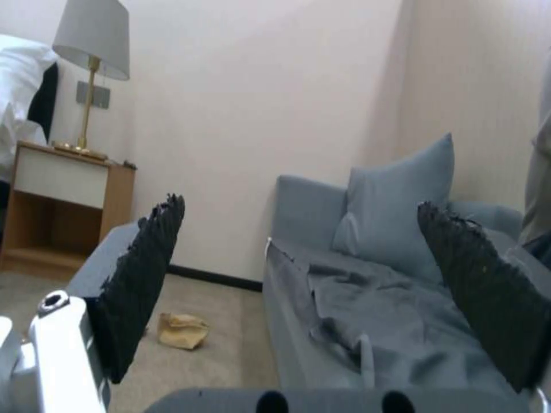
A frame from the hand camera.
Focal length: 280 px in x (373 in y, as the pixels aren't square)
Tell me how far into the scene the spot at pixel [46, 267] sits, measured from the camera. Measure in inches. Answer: 49.3 in.
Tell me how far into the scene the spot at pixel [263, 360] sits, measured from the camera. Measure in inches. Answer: 42.1 in.
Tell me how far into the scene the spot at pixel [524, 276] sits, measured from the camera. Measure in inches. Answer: 3.0 in.
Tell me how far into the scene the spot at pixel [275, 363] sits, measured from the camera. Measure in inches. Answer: 38.2 in.
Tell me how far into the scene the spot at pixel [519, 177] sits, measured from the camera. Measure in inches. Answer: 40.4 in.
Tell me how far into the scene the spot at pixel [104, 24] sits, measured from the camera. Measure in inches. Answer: 51.7 in.
